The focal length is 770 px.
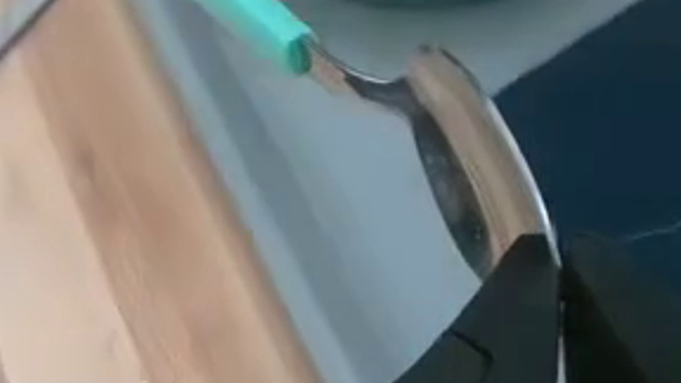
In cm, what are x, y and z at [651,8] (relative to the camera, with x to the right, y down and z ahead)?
(12.9, -7.6, 29.9)

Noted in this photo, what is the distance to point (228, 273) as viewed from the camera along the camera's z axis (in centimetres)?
30.0

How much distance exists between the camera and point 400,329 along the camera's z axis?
0.28 metres

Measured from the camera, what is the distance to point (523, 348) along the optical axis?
70 millimetres

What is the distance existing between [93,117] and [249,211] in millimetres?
91

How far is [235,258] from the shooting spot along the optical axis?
0.30m

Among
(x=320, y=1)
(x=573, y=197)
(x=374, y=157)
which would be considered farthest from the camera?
(x=320, y=1)

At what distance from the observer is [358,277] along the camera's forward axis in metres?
0.29

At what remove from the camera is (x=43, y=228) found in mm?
323

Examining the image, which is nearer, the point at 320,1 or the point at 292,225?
the point at 292,225

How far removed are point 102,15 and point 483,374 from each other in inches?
12.91

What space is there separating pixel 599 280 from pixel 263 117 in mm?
246

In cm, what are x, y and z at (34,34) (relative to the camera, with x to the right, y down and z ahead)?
(-13.1, -7.0, 36.1)

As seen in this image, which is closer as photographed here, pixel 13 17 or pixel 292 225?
pixel 292 225

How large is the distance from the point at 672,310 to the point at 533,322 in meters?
0.01

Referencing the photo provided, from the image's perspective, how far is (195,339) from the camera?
29.3 centimetres

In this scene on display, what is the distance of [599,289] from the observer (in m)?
0.08

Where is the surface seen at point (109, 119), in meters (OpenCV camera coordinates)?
(-0.092, -0.030, 0.336)

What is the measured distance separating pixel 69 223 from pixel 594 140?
0.668 feet

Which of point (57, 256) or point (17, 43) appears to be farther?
point (17, 43)

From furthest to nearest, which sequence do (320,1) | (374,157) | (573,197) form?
(320,1) → (374,157) → (573,197)

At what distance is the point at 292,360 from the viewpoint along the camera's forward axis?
0.926 ft

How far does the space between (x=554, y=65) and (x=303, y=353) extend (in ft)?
0.47
